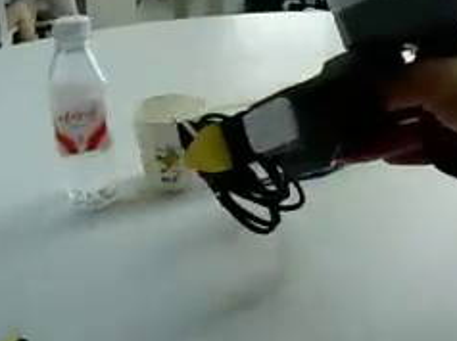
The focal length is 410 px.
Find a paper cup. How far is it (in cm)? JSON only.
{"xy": [162, 152], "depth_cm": 36.6}
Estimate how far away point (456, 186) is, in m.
0.433
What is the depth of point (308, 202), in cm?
39.5
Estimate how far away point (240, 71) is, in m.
0.713
